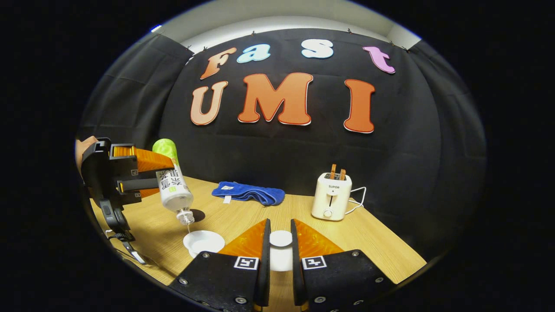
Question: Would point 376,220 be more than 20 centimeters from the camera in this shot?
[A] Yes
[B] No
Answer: [A] Yes

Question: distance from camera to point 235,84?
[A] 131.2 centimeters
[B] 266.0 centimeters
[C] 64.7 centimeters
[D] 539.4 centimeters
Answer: [C] 64.7 centimeters

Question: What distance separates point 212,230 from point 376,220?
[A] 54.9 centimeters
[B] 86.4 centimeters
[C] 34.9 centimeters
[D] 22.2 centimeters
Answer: [A] 54.9 centimeters

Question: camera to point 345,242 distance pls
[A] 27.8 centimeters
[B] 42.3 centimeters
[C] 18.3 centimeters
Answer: [A] 27.8 centimeters

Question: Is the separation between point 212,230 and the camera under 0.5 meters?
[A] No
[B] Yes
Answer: [B] Yes

